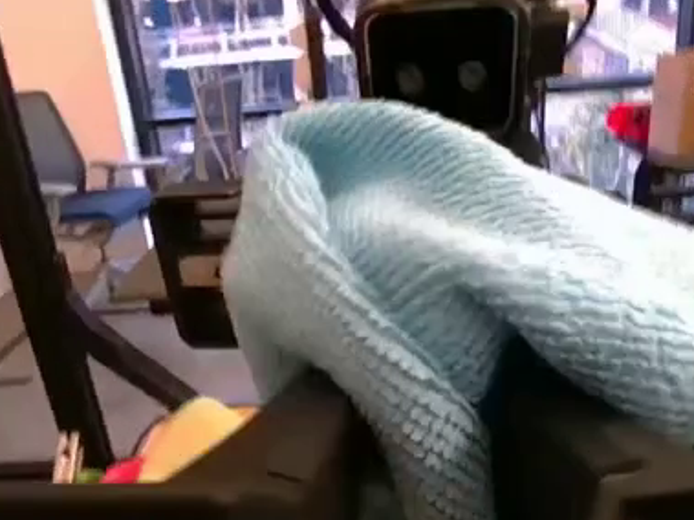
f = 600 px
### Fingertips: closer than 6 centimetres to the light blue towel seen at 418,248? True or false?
true

